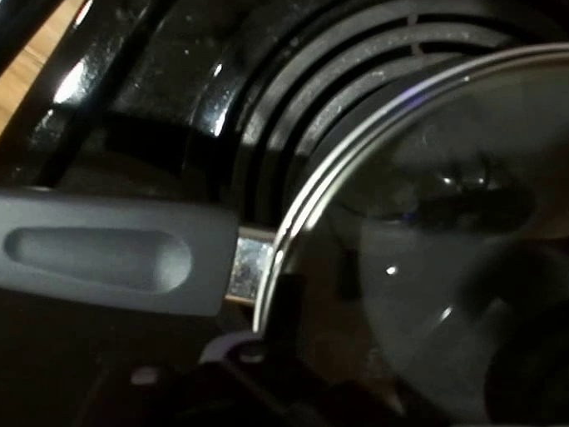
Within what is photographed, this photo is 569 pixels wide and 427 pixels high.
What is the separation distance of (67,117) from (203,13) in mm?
72

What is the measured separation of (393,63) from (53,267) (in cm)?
15.8

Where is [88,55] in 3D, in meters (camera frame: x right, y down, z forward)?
(-0.080, -0.065, 0.267)

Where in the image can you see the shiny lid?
(404, 305)

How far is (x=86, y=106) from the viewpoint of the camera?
27.3cm

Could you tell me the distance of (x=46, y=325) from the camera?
11.88 inches

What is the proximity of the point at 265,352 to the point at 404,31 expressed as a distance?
0.592ft

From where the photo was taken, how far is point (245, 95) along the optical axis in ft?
0.888

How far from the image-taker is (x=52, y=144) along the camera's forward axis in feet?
0.906

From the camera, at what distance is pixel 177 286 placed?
0.182m

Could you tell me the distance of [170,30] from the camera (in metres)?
0.266

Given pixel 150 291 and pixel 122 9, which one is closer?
pixel 150 291

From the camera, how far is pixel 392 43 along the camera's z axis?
0.257m

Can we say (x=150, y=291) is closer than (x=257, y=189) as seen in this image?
Yes

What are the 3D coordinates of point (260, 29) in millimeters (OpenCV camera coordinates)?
(-9, -78, 265)

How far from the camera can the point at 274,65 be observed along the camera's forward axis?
0.266 metres

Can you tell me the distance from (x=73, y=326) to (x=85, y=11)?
142 mm
